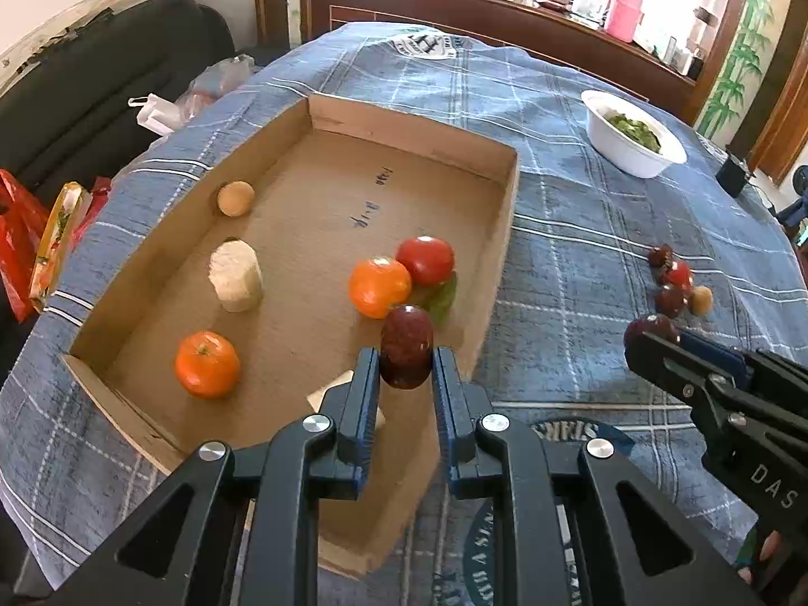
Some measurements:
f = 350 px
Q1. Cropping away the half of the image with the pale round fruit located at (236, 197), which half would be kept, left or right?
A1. right

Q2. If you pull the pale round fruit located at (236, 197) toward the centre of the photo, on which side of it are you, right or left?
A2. right

